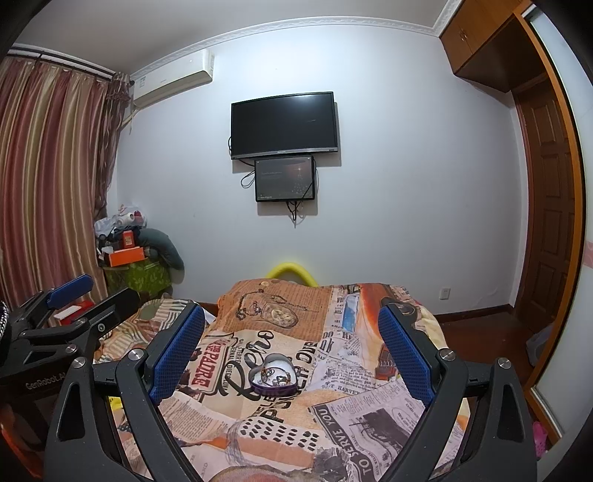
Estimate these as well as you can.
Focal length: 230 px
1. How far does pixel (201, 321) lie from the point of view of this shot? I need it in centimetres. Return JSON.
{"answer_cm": 11}
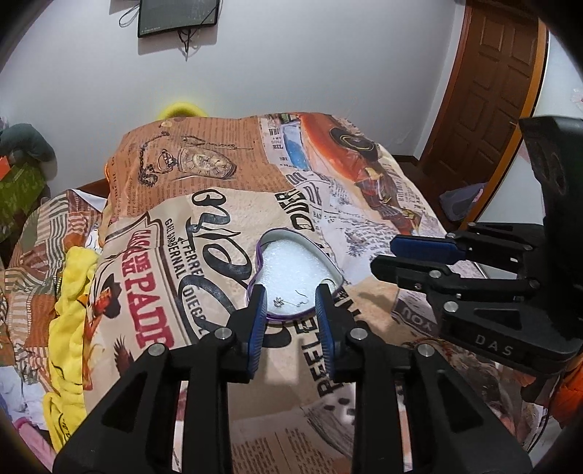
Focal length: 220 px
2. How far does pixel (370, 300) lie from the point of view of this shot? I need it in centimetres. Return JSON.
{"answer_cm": 22}
